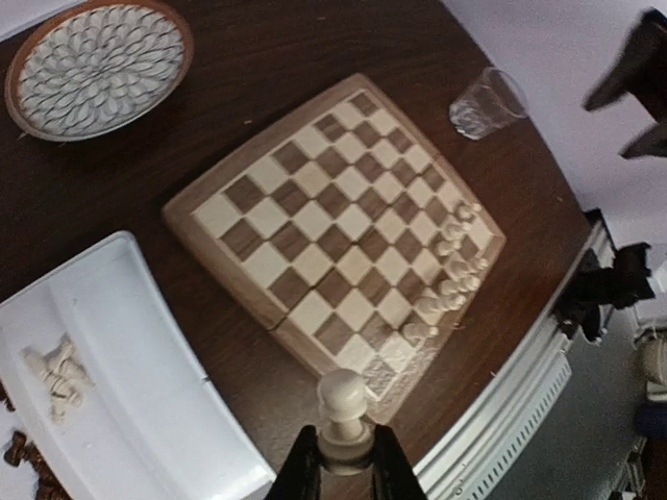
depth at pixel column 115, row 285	26 cm.
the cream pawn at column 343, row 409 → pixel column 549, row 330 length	51 cm.
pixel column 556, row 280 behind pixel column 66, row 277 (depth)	27 cm.
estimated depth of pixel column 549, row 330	47 cm.
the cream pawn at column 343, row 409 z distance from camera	7 cm.
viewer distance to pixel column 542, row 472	41 cm.
